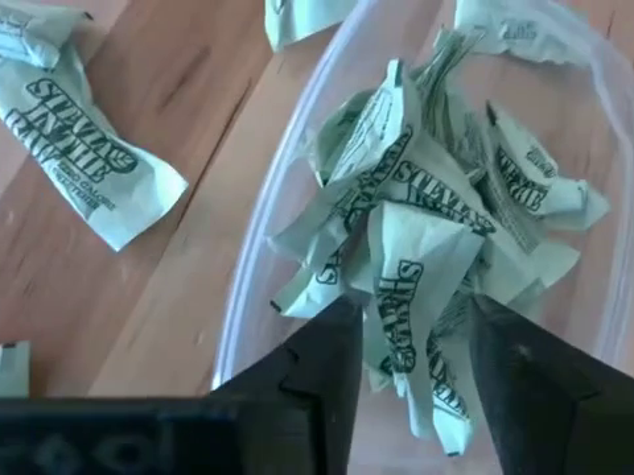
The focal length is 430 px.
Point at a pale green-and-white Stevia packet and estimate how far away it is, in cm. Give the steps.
Pixel: (119, 185)
Opposite edges: (18, 61), (152, 222)
Size in the image = √((152 − 18)² + (222 − 61)²) = 209 px
Real size ≈ 5.5 cm
Depth = focal length × real size / size in the image = 430 × 5.5 / 209 = 11.3 cm
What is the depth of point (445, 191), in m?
0.117
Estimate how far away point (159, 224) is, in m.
0.127
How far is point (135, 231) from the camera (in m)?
0.122
